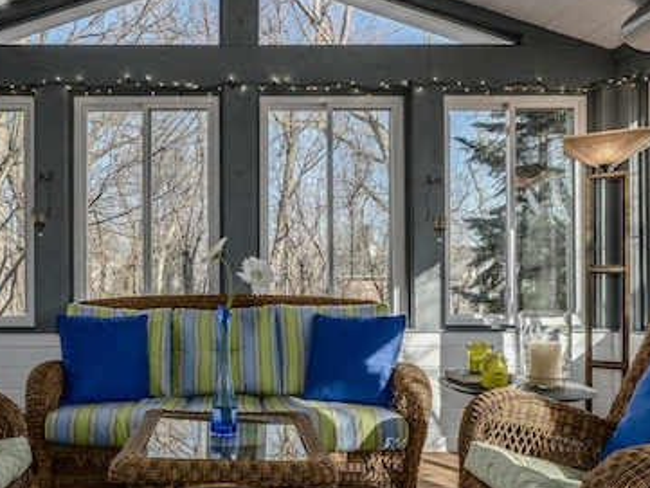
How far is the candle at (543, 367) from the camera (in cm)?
274.6
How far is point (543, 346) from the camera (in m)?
2.797
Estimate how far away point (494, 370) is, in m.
2.745
